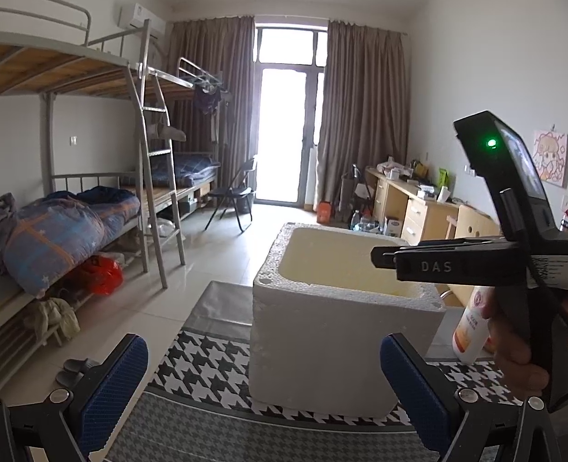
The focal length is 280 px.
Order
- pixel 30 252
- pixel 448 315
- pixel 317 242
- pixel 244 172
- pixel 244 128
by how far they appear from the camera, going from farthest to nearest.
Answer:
1. pixel 244 128
2. pixel 244 172
3. pixel 30 252
4. pixel 448 315
5. pixel 317 242

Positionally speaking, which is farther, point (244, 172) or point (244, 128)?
point (244, 128)

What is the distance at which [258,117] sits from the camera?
11.550ft

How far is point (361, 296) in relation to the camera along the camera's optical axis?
216 millimetres

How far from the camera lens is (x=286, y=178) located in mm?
3840

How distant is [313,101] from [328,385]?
3.76 meters

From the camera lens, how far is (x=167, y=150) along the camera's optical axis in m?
1.78

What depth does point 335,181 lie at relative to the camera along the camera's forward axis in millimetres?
3568

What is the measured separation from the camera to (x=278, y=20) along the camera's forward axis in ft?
10.01

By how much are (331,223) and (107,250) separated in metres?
2.43

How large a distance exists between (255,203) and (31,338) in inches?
129.16

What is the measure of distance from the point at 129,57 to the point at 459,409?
3631mm

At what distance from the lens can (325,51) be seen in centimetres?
324.4

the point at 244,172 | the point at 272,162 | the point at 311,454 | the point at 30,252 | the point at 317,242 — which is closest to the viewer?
the point at 311,454

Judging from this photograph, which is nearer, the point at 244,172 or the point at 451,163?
the point at 451,163

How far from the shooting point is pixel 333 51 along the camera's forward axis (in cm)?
311.8

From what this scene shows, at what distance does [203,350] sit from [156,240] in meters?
1.46

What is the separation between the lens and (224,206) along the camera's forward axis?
3.42 metres

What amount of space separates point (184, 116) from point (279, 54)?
1549 millimetres

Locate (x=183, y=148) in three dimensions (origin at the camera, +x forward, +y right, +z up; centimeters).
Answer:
(358.4, -134.9, 115.0)

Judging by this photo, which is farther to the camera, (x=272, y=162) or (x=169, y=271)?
(x=272, y=162)

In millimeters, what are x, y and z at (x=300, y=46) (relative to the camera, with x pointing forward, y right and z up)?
(3258, 264, 2535)

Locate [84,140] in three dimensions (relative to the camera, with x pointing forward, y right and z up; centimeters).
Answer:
(210.3, -186.6, 91.2)
